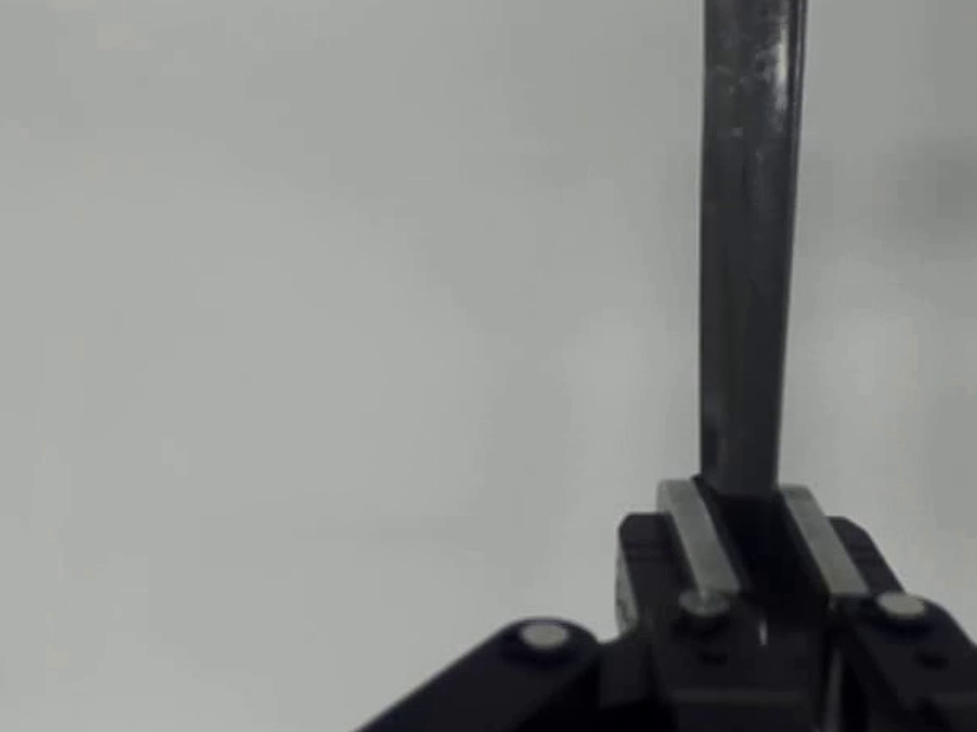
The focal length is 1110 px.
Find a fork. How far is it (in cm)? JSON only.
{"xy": [751, 168], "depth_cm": 15.0}
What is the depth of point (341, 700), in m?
0.253
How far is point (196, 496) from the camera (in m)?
0.263
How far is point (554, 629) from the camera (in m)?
0.123
